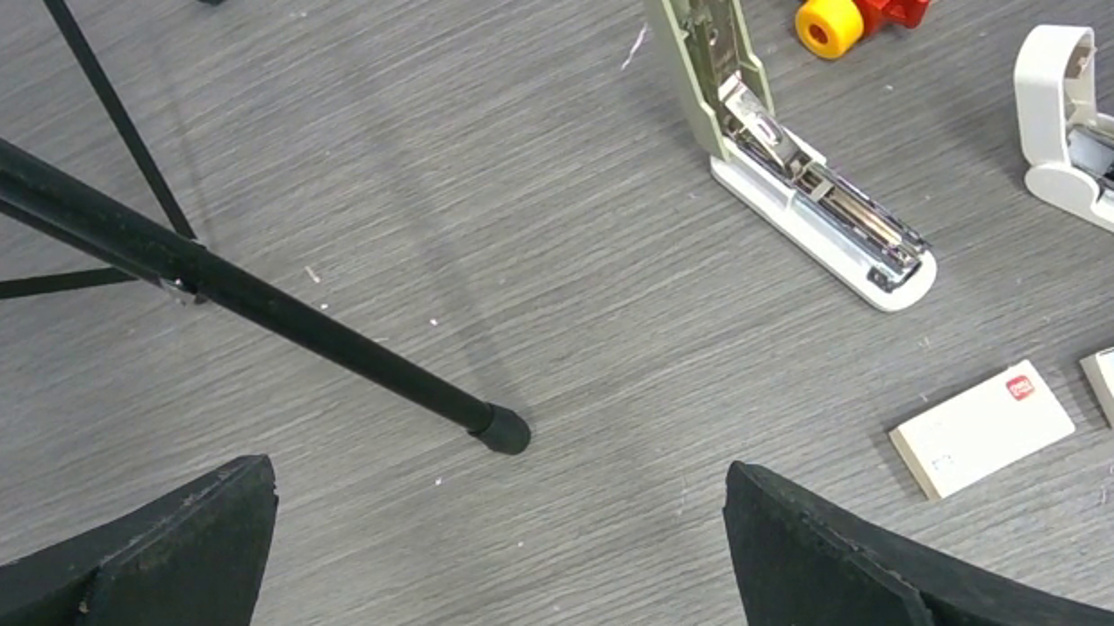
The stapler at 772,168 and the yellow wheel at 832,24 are 70 mm apart.
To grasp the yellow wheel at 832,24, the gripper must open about 27 mm.
